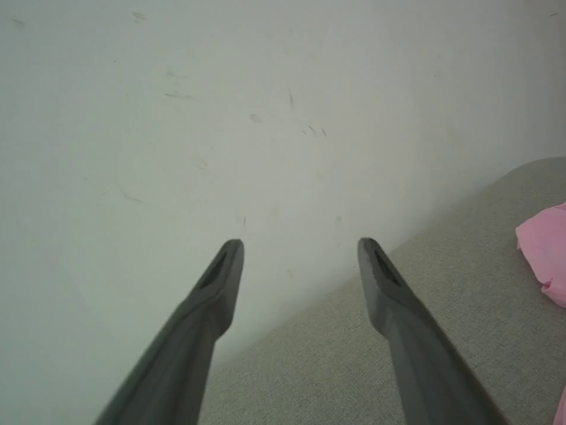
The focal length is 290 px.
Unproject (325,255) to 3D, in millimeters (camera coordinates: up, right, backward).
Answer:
(-78, 77, -525)

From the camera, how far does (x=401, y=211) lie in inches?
22.05

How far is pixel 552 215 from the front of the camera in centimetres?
28.3

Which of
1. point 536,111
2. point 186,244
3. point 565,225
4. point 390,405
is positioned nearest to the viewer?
point 390,405

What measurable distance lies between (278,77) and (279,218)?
211 millimetres

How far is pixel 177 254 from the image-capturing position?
43.1 centimetres

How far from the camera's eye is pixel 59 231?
0.371m

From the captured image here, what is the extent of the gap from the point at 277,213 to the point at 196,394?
403 mm

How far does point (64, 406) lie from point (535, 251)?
2.136 feet

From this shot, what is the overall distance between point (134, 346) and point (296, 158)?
1.217 ft

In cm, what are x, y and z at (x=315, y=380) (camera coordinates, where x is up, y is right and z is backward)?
(-16.6, 3.2, -28.6)

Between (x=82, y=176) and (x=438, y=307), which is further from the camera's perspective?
(x=82, y=176)

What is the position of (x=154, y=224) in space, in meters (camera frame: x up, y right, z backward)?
(-0.016, -0.173, -0.408)

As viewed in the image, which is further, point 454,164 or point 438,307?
point 454,164

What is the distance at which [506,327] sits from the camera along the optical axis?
240mm

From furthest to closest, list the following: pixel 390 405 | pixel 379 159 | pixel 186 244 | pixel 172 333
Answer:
pixel 379 159, pixel 186 244, pixel 390 405, pixel 172 333

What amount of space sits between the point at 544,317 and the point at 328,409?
0.208 m

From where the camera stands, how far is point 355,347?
29.8 centimetres

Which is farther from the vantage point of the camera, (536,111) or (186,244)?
(536,111)

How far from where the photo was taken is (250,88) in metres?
0.399

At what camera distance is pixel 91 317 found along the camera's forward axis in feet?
1.366

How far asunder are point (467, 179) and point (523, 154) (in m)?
0.200

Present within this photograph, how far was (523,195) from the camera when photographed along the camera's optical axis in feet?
1.354
